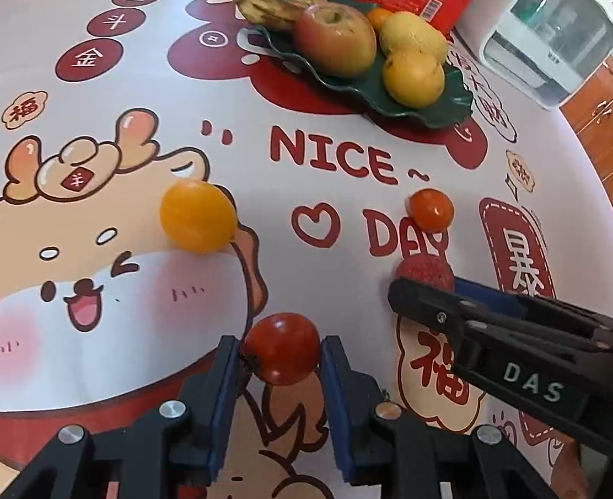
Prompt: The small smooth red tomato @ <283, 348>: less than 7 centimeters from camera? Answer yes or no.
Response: No

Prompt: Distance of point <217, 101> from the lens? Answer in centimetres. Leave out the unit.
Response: 20.8

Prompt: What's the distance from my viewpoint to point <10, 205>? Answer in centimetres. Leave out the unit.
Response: 13.0

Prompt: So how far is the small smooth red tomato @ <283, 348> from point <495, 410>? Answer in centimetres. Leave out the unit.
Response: 16.5

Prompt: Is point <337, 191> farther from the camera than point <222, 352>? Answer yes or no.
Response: Yes

